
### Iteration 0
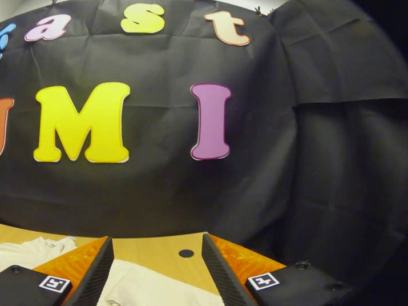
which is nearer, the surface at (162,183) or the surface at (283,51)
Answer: The surface at (162,183)
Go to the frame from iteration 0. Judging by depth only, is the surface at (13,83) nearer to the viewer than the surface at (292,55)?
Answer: Yes

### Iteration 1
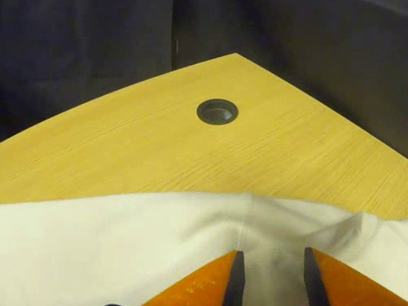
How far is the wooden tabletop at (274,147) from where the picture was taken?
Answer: About 30 cm
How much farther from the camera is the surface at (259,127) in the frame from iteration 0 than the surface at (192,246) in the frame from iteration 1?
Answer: 52 cm
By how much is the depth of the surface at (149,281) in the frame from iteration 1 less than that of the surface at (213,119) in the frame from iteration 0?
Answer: 47 cm

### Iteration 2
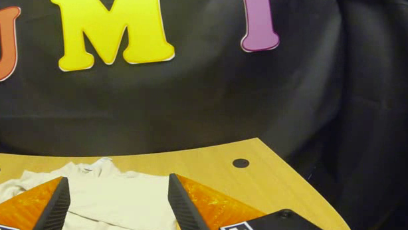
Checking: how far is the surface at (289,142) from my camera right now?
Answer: About 82 cm
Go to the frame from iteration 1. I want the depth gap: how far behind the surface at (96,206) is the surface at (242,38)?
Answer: About 24 cm
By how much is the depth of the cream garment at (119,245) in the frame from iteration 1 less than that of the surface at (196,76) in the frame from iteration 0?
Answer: 43 cm
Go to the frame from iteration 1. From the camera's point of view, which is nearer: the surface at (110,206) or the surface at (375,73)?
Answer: The surface at (110,206)
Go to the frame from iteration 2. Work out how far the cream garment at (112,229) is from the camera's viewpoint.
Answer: About 37 cm
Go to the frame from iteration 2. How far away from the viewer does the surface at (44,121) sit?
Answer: About 57 cm
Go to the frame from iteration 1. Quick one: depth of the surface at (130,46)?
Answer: About 62 cm
